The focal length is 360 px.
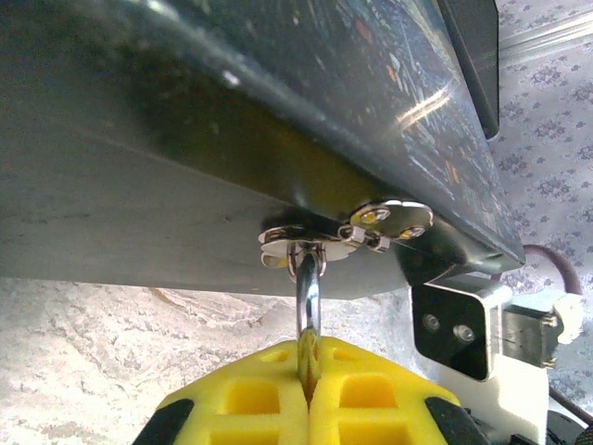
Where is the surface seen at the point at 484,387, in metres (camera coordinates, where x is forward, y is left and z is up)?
(0.157, -0.083, -0.072)

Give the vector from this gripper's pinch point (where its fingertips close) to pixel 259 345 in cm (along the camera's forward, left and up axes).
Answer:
(11.2, 2.2, -3.5)

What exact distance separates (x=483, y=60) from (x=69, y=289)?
1.347 ft

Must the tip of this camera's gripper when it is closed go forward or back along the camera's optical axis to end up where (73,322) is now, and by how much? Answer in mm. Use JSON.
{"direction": "forward", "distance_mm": 38}

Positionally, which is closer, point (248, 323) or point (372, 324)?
point (248, 323)

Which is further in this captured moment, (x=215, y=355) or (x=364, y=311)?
(x=364, y=311)

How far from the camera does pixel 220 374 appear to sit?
0.238ft

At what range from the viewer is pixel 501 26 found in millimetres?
679

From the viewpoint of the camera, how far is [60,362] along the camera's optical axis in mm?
127

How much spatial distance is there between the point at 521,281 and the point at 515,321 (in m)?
0.565

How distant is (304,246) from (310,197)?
2.0 cm

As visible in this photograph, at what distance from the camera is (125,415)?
0.144 m

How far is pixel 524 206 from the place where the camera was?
64.9 centimetres

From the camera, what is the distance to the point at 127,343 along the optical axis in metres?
0.147

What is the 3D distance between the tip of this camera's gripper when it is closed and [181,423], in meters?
0.041

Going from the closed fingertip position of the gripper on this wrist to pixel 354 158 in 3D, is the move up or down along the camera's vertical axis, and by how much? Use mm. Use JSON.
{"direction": "up", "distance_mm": 44}

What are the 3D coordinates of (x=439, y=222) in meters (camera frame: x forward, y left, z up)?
(0.082, -0.033, 0.000)

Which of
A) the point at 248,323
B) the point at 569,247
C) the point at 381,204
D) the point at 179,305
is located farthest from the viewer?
the point at 569,247

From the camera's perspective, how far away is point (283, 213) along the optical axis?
0.238 feet

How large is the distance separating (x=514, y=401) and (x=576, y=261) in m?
0.571

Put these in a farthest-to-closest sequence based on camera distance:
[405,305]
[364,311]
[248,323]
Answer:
[405,305] → [364,311] → [248,323]

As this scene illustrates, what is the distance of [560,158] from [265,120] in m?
0.763

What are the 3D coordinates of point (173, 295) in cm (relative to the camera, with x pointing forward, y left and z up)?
(16.4, 5.5, -3.3)

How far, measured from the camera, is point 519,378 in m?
0.151

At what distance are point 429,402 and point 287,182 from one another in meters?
0.044

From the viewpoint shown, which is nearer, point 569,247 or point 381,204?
point 381,204

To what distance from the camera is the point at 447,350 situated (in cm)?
16.2
